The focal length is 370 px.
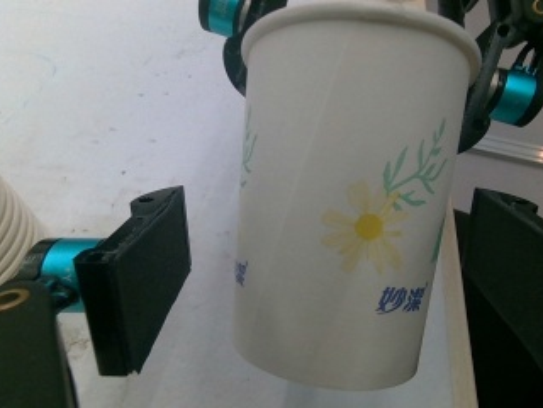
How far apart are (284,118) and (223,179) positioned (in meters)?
0.16

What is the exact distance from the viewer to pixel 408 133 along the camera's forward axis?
74 mm

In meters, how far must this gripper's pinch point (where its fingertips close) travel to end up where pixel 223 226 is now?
0.11

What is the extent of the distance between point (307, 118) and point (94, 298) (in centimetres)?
5.4

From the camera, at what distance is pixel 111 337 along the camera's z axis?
0.243 feet

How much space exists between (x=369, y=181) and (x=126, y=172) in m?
0.21

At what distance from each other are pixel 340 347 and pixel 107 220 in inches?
7.12

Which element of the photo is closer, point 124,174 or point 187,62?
point 124,174

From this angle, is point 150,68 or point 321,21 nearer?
point 321,21

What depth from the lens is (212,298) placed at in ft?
0.61

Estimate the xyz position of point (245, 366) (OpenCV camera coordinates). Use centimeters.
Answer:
(-1.2, 7.3, 16.7)

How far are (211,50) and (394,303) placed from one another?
31.5cm

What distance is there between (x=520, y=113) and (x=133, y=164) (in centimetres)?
21.6

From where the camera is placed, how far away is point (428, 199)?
0.07 m

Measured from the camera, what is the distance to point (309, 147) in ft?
0.22

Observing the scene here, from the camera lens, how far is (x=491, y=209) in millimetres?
83

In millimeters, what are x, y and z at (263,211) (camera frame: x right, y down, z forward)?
(-1, 1, 74)

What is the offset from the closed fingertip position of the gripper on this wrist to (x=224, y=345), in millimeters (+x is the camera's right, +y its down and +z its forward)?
(-38, 59, 60)

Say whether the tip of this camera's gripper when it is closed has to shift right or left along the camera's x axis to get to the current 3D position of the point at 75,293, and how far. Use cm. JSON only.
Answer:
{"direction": "left", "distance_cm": 5.6}

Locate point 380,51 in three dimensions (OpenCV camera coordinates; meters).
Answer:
(0.019, -0.027, 0.064)

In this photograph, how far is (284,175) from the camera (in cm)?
7.0

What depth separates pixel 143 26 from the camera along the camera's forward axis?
0.36 meters

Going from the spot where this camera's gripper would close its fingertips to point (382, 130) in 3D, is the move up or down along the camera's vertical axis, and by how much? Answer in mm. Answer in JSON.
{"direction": "up", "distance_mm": 22}

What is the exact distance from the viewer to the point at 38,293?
2.65 inches

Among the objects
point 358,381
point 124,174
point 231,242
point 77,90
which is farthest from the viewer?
point 77,90

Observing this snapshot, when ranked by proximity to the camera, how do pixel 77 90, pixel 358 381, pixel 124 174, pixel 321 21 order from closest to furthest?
pixel 321 21 → pixel 358 381 → pixel 124 174 → pixel 77 90

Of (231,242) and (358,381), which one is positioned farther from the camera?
(231,242)
